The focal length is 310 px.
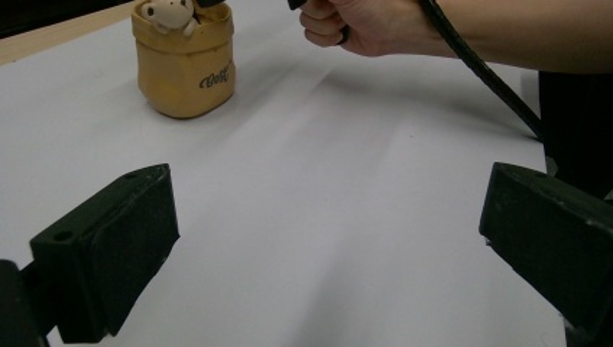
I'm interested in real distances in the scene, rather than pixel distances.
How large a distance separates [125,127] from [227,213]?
4.89 inches

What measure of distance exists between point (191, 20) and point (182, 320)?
193 mm

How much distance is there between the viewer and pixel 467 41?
11.30 inches

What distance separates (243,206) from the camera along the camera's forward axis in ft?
0.700

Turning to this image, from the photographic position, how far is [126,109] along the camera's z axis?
0.896 ft

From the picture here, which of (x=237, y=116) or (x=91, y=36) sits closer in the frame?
(x=237, y=116)

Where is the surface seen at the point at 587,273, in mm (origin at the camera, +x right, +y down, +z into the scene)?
(59, 21, 65)

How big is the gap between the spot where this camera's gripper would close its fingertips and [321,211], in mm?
108

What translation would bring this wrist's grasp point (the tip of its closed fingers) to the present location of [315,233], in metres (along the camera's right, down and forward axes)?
(-0.004, 0.033, 0.093)

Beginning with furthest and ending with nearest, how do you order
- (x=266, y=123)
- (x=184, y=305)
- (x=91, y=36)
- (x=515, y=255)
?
(x=91, y=36), (x=266, y=123), (x=184, y=305), (x=515, y=255)

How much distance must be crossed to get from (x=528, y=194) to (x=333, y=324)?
0.122m

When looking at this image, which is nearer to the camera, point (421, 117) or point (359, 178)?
point (359, 178)

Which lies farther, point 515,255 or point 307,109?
point 307,109

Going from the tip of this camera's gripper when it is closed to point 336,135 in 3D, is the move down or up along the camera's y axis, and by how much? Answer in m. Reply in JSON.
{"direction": "up", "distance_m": 0.041}

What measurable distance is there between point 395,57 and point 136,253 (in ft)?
1.380

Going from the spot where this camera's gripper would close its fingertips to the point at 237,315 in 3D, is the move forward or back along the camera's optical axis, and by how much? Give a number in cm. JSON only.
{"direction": "forward", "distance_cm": 5.0}

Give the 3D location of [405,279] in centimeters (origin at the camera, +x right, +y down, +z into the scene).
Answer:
(6.1, 6.5, 18.9)

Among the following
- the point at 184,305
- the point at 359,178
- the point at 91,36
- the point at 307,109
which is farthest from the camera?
the point at 91,36

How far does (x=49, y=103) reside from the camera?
266mm

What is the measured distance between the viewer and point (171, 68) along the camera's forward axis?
239mm

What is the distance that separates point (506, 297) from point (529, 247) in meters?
0.142

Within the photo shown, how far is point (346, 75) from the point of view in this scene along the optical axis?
14.28 inches

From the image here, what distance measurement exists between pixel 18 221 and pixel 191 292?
4.60 inches

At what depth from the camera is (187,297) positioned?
0.166 meters

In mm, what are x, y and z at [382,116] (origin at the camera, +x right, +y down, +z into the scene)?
(78, -56, 313)

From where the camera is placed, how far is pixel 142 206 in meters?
0.075

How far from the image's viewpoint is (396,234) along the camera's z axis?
0.695 ft
